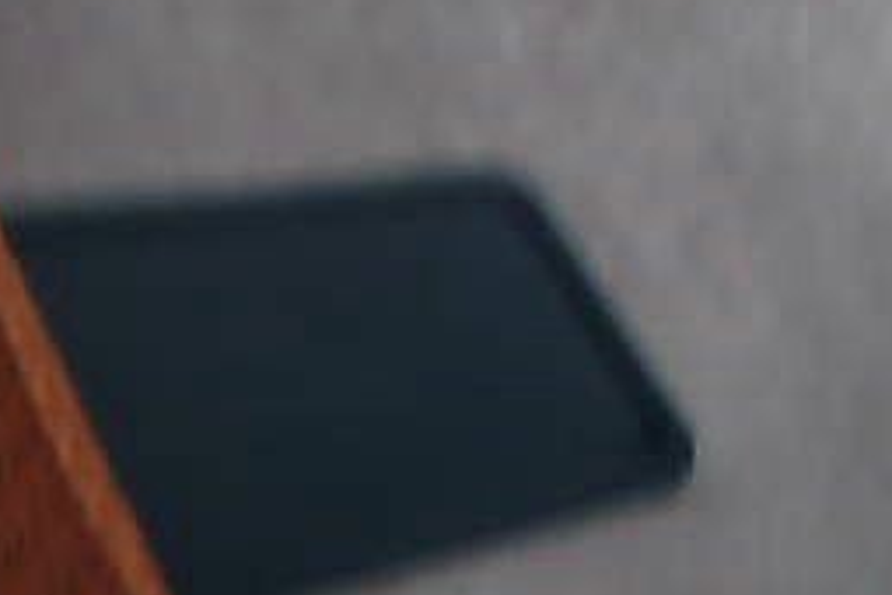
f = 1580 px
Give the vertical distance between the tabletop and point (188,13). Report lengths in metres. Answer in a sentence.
Measured up from the tabletop, point (188,13) is at 0.000 m.
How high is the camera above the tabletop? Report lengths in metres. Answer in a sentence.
The camera is 0.409 m above the tabletop.
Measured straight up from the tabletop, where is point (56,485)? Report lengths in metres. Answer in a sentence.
Measured up from the tabletop, point (56,485) is at 0.059 m.
